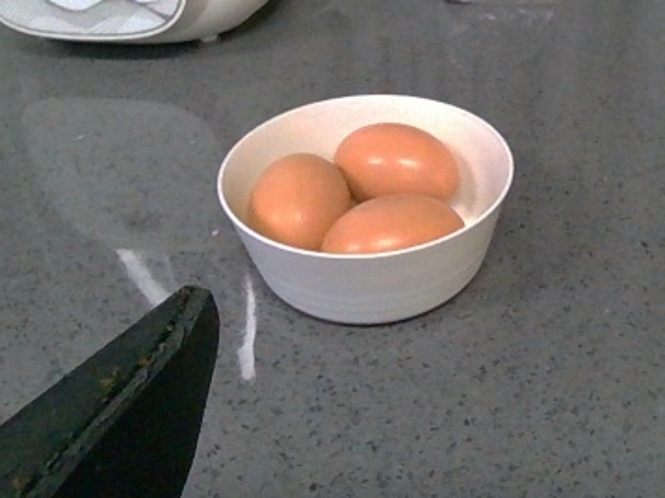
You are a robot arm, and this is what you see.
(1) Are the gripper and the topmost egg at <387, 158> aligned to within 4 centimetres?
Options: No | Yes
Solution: No
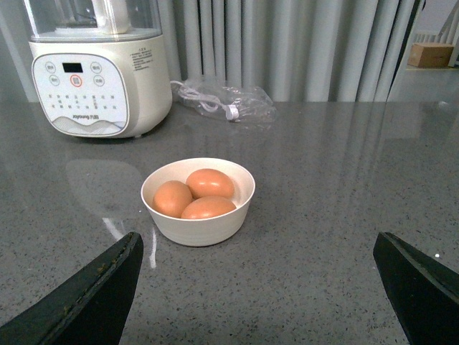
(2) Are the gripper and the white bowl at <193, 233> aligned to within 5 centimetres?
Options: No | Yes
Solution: No
